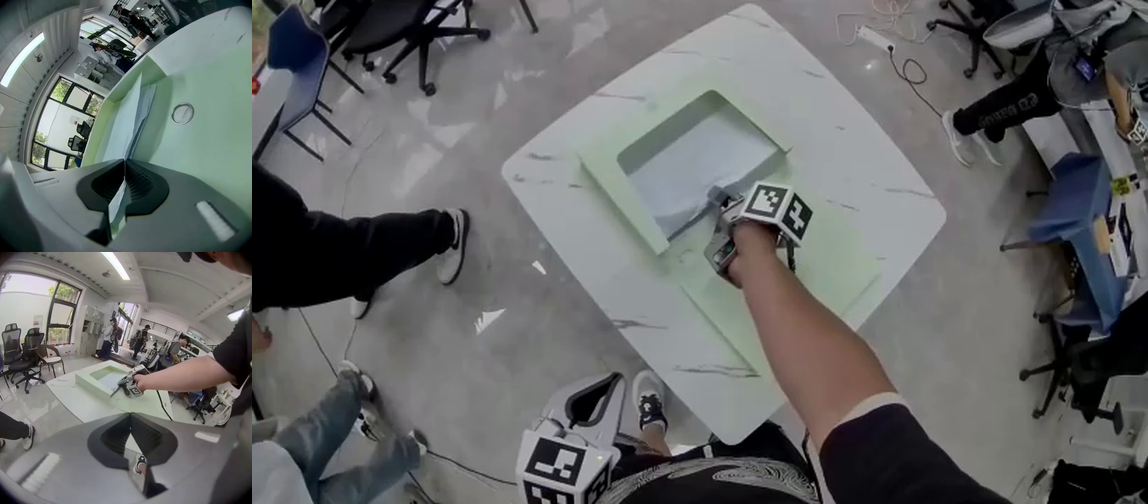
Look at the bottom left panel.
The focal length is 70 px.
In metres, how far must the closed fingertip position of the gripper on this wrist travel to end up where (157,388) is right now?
0.211

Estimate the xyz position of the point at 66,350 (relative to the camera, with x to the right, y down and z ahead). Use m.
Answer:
(-2.035, -0.939, 2.043)

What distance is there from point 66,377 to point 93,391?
0.720 ft

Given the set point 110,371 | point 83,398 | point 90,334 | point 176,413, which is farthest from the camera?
point 90,334

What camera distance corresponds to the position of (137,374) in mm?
364

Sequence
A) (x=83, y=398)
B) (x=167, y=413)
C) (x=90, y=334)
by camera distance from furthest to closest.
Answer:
(x=90, y=334) → (x=167, y=413) → (x=83, y=398)

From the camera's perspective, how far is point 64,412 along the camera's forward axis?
229 millimetres

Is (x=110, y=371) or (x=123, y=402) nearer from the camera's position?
(x=123, y=402)

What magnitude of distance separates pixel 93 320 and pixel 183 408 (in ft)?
13.549

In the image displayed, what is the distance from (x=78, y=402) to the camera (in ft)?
0.935

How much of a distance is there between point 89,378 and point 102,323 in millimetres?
3338

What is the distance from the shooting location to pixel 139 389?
0.322 m

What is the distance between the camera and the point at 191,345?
1.813 m

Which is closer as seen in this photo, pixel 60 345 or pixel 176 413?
pixel 176 413

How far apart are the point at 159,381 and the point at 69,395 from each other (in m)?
0.401

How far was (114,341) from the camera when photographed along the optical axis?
2.558 meters

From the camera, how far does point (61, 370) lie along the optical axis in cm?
155.7

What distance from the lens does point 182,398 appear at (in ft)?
7.082

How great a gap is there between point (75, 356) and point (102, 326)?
1685mm

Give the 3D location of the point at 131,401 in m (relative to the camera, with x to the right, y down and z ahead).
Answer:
(0.028, 0.127, 0.393)

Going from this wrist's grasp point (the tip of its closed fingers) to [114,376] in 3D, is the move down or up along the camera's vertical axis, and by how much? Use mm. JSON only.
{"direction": "up", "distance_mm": 61}

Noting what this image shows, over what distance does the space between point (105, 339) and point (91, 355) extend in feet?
3.297

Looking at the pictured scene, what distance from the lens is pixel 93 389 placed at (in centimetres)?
34.0

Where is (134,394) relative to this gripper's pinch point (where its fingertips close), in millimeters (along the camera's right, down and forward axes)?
(29, 29, 238)

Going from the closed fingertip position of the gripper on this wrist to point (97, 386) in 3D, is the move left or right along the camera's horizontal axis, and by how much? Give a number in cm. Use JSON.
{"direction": "left", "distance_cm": 14.2}

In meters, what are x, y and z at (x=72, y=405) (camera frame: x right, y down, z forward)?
(-0.222, 0.115, 0.259)

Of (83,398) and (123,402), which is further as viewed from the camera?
(123,402)
